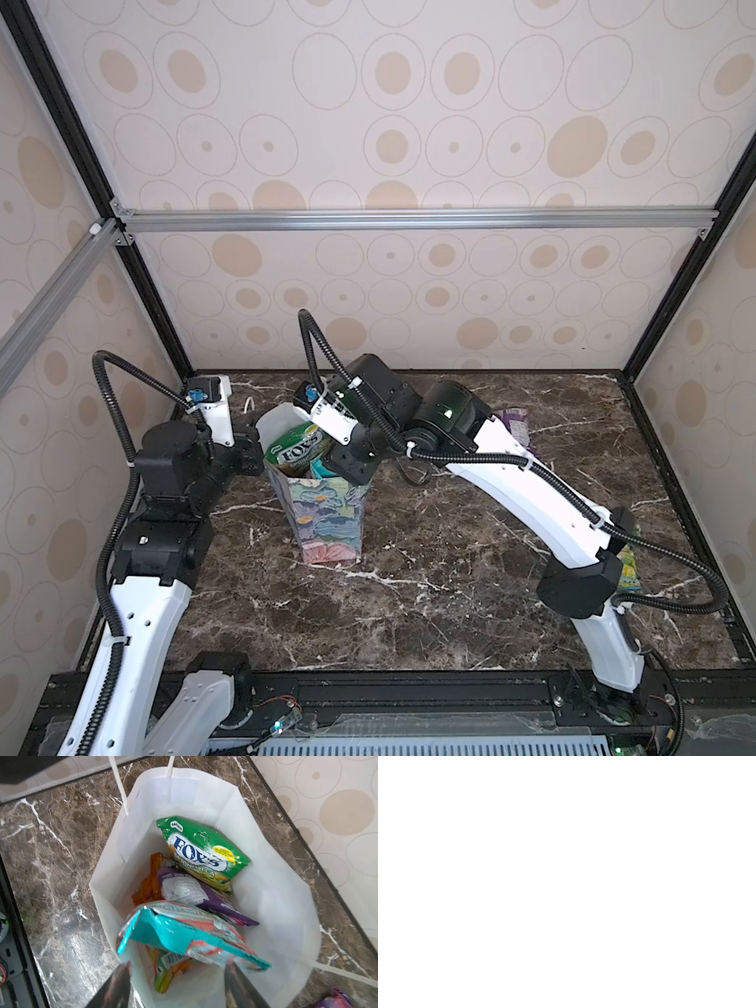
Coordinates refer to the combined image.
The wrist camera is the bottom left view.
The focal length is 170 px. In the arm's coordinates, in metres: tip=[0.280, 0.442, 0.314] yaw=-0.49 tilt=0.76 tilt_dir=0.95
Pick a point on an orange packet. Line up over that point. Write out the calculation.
Orange packet: at (149, 883)
Where the gripper would land: (157, 938)
Gap right in the picture ≈ -0.022 m
Gap up in the picture ≈ 0.103 m
Picture right, in the arm's axes = (cos(yaw), sin(yaw)) = (cos(-0.49), sin(-0.49)) = (0.882, -0.471)
Picture up, in the arm's axes = (-sin(yaw), cos(yaw)) = (0.471, 0.882)
Move = gap right × picture right + gap up × picture up = -0.022 × (0.882, -0.471) + 0.103 × (0.471, 0.882) = (0.029, 0.101) m
New position = tip + move = (0.280, 0.442) + (0.029, 0.101) = (0.309, 0.543) m
Length of the move = √(0.029² + 0.101²) = 0.105 m
Lined up before moving (within 0.02 m)? 0.105 ≥ 0.02, so no
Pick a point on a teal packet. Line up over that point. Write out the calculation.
Teal packet: at (183, 933)
Where the gripper would land: (157, 938)
Gap right in the picture ≈ 0.010 m
Gap up in the picture ≈ 0.018 m
Picture right, in the arm's axes = (cos(yaw), sin(yaw)) = (cos(-0.49), sin(-0.49)) = (0.882, -0.471)
Picture up, in the arm's axes = (-sin(yaw), cos(yaw)) = (0.471, 0.882)
Move = gap right × picture right + gap up × picture up = 0.010 × (0.882, -0.471) + 0.018 × (0.471, 0.882) = (0.017, 0.011) m
New position = tip + move = (0.280, 0.442) + (0.017, 0.011) = (0.297, 0.453) m
Length of the move = √(0.017² + 0.011²) = 0.02025 m
Lined up before moving (within 0.02 m)? 0.02025 ≥ 0.02, so no
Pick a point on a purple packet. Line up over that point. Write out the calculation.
Purple packet: at (196, 892)
Where the gripper would land: (157, 938)
Gap right in the picture ≈ 0.044 m
Gap up in the picture ≈ 0.064 m
Picture right, in the arm's axes = (cos(yaw), sin(yaw)) = (cos(-0.49), sin(-0.49)) = (0.882, -0.471)
Picture up, in the arm's axes = (-sin(yaw), cos(yaw)) = (0.471, 0.882)
Move = gap right × picture right + gap up × picture up = 0.044 × (0.882, -0.471) + 0.064 × (0.471, 0.882) = (0.069, 0.036) m
New position = tip + move = (0.280, 0.442) + (0.069, 0.036) = (0.349, 0.478) m
Length of the move = √(0.069² + 0.036²) = 0.078 m
Lined up before moving (within 0.02 m)? 0.078 ≥ 0.02, so no
